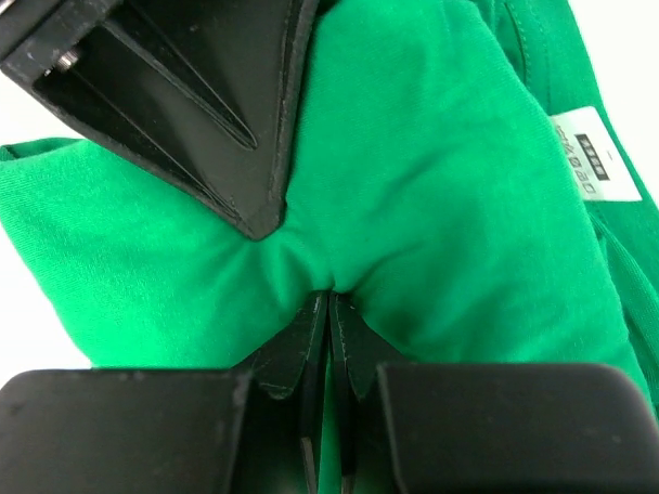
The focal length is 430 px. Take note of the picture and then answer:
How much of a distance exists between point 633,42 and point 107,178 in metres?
0.171

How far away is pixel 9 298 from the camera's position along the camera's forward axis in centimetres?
18.7

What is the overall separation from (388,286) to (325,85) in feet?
0.192

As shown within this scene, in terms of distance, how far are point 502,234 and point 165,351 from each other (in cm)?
10.3

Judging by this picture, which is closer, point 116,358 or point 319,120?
point 319,120

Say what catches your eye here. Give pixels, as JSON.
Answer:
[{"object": "white label", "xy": [596, 156]}]

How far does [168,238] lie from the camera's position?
127mm

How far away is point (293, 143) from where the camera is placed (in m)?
0.115

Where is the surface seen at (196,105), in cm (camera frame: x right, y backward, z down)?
(-3.2, -10.1, -3.4)

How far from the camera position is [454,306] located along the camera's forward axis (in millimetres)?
121

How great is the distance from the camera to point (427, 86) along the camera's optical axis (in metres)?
0.108

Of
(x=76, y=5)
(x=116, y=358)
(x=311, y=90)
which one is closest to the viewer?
(x=76, y=5)

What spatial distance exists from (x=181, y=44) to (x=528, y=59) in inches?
4.13

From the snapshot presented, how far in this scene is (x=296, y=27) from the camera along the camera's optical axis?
0.315 feet

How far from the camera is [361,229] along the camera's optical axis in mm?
120

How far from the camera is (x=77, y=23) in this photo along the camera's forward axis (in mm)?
74

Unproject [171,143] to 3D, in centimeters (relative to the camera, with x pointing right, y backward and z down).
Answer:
(-3.9, -10.6, -2.6)

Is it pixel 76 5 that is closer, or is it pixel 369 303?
pixel 76 5
